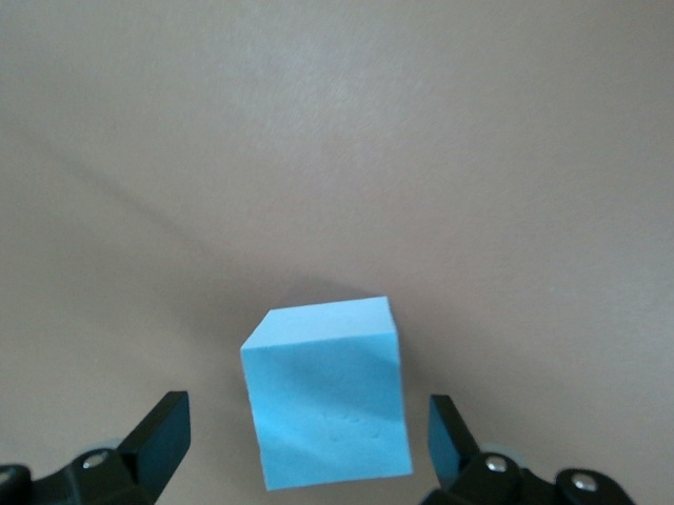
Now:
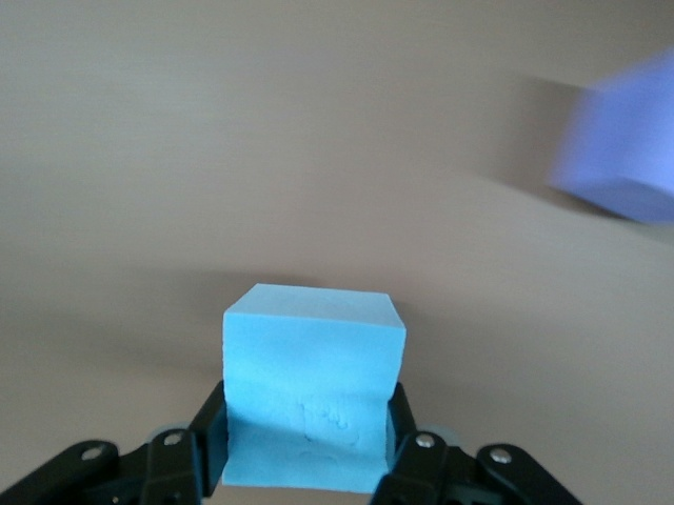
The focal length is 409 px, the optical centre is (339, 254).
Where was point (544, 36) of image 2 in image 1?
out of view
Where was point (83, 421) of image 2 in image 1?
[506, 379]
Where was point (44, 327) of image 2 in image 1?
[508, 273]
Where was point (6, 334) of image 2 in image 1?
[470, 269]
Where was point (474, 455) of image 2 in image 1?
on the gripper
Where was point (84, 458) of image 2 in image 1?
on the gripper
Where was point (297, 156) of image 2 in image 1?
out of view
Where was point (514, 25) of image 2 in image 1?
out of view
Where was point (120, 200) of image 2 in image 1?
[633, 166]
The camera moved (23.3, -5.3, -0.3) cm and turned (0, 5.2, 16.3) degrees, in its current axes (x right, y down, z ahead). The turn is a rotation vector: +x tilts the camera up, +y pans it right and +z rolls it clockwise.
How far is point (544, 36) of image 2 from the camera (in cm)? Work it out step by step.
Match in image 1: out of view, so can't triangulate
Depth ≈ 23.5 cm
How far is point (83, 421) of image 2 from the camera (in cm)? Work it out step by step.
Match in image 1: (506, 379)
Lens distortion: small
Without the rotation = (506, 379) rotated by (0, -5.2, -16.3) degrees = (492, 330)
Disparity in x = 492 - 83 = 409 px
Pixels from centre = 492 - 339 = 153 px
Depth = (focal length * move right - pixels from centre * move ahead) / disparity = (409 * 23.3 - 153 * (-0.3)) / 409 = (9529.7 - (-45.9)) / 409 = 9575.6 / 409 = 23.4 cm
